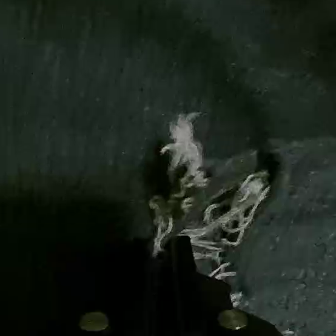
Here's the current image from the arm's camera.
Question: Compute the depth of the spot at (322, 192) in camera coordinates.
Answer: 11.2 centimetres.

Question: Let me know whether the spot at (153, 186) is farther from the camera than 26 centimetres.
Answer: No.

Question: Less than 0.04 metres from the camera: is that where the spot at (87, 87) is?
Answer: No.

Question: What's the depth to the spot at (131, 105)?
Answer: 11.2 centimetres.

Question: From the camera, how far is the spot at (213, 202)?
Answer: 11.2 centimetres.

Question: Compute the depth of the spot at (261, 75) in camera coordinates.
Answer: 11.4 centimetres.

